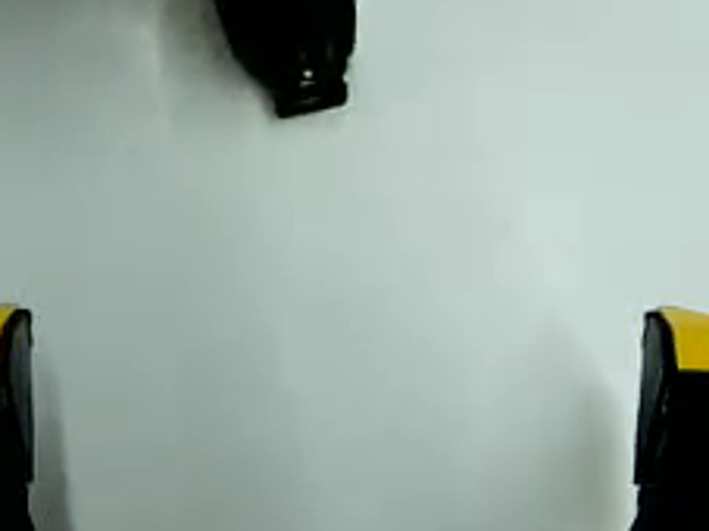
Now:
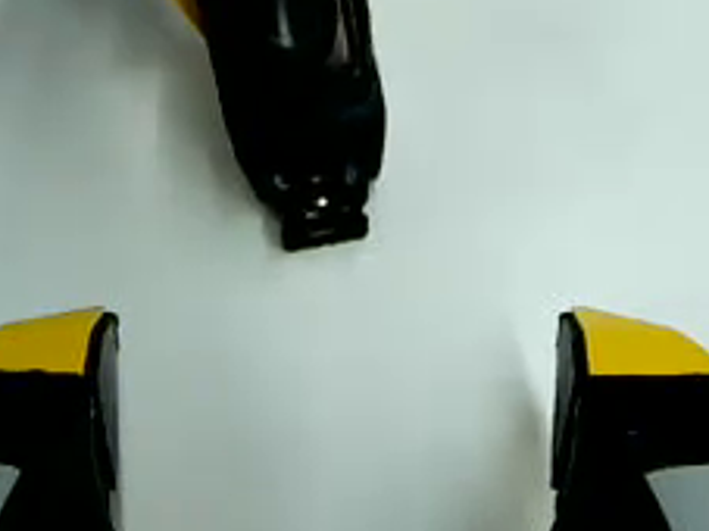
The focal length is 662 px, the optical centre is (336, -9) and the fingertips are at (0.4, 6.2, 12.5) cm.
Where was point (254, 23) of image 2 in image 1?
out of view
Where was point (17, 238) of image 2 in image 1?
[43, 149]
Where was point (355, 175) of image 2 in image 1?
[333, 51]
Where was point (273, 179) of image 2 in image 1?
[264, 60]
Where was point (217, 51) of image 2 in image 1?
out of view
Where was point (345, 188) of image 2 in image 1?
[326, 63]
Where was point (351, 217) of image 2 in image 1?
[333, 85]
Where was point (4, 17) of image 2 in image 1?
out of view
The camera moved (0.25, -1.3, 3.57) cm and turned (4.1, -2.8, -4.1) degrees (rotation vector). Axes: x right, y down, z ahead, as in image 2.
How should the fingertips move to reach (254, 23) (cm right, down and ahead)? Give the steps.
In image 1: out of view, so can't triangulate
Depth by eye ≈ 16.7 cm
Right of the camera = (x − centre x) × depth / focal length = (254 − 336) × 16.7 / 662 = -2.1 cm
Down from the camera = (y − centre y) × depth / focal length = (23 − (-9)) × 16.7 / 662 = 0.8 cm
Offset = (right, down, depth) − fingertips = (-2.1, 0.8, 16.7) − (0.4, 6.2, 12.5) = (-2.5, -5.4, 4.2) cm
Between the fingers? no
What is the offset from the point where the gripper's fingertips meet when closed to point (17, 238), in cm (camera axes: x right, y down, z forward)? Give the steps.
In image 1: (43, 149)
Lens distortion: too large to triangulate
Depth by eye ≈ 17.9 cm
Right of the camera ≈ -10.0 cm
Down from the camera ≈ 7.7 cm
Offset = (right, down, depth) − fingertips = (-10.0, 7.7, 17.9) − (0.4, 6.2, 12.5) = (-10.4, 1.5, 5.4) cm
Between the fingers? no
